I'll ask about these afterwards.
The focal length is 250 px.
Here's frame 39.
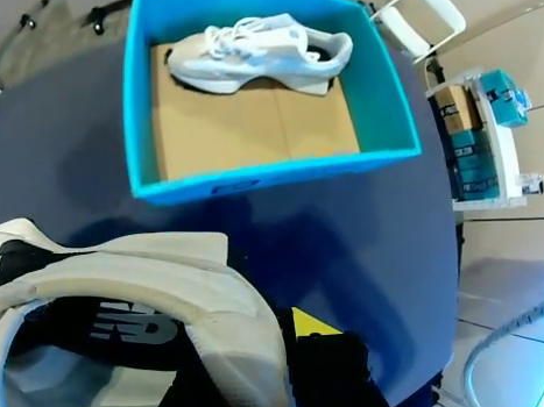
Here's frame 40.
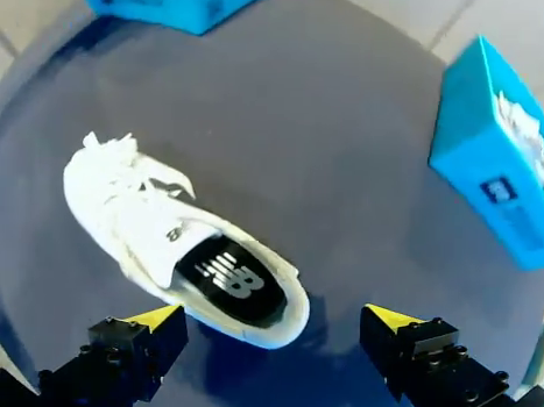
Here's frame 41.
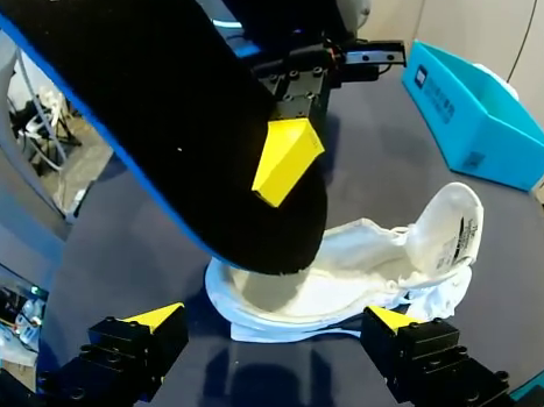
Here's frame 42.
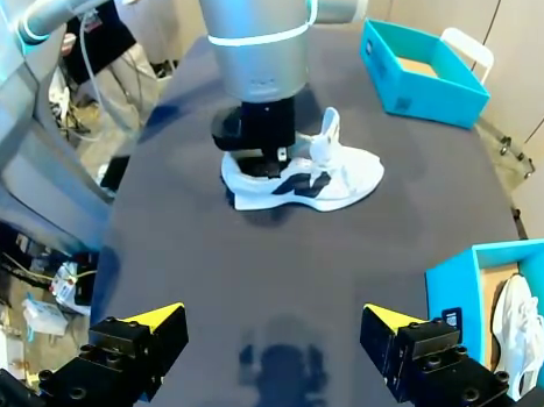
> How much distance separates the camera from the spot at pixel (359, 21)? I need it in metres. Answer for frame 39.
0.332
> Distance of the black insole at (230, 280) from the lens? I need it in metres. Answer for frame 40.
0.208
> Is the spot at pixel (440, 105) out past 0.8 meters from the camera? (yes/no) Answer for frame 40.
no
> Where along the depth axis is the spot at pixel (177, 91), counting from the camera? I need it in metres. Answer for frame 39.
0.344
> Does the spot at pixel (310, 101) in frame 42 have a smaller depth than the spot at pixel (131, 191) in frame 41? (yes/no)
no
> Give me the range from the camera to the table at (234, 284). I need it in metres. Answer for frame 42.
0.385
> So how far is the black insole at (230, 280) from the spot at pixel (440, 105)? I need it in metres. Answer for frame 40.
0.453
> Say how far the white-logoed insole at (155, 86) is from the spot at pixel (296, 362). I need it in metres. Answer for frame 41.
0.253
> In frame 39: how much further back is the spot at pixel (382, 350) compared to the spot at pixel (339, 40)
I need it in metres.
0.117
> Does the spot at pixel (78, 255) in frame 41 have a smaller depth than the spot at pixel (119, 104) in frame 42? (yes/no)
yes
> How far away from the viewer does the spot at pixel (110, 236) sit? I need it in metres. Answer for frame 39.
0.305
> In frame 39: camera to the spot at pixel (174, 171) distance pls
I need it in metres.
0.336
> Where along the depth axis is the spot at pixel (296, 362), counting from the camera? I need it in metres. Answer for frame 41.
0.210
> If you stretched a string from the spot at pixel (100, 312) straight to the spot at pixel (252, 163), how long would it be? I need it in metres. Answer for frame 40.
0.254
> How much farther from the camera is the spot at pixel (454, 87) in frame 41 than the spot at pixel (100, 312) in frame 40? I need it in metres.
0.119
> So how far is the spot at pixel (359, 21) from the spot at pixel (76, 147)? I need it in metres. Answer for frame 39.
0.524
